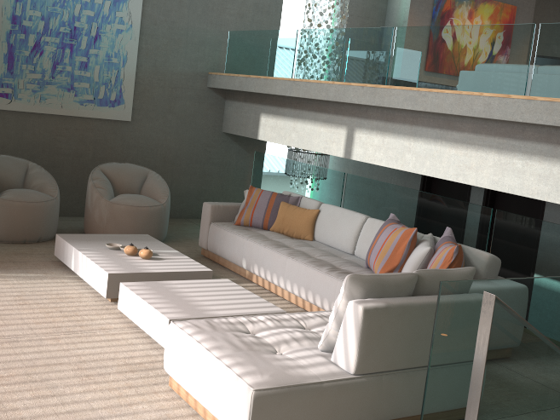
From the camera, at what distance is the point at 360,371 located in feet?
12.8

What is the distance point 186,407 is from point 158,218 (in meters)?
4.23

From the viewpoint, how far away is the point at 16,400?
13.2ft

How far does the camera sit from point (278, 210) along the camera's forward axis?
762 centimetres

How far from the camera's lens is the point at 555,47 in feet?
18.2

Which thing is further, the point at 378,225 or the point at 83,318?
the point at 378,225

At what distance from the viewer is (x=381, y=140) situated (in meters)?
7.34

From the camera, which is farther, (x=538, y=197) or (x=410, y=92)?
(x=410, y=92)

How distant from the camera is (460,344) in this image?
3.64 m

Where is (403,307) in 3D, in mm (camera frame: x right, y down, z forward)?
(649, 513, 3966)

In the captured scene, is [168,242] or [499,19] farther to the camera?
[499,19]

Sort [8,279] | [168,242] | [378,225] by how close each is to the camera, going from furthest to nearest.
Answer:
[168,242] > [378,225] > [8,279]

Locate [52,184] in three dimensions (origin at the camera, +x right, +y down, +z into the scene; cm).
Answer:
(-241, -27, 803)

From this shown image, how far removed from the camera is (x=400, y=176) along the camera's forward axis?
9595 millimetres

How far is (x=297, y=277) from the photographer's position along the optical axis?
636 cm

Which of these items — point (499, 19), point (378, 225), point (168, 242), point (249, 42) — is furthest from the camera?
point (499, 19)

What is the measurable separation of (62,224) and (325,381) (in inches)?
226

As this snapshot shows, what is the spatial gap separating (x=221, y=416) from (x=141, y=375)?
947 millimetres

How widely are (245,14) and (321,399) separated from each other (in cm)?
721

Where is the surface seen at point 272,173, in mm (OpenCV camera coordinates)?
(-101, -490, 10011)

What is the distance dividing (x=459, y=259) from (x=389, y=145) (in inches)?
82.9

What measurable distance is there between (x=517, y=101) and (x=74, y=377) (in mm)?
3641

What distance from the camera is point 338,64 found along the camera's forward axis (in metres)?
7.81
